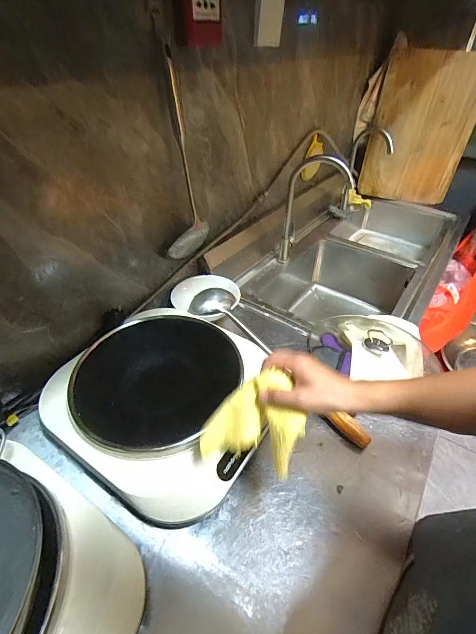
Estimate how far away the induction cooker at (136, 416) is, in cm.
54.4
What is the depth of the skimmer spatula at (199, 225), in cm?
61.7
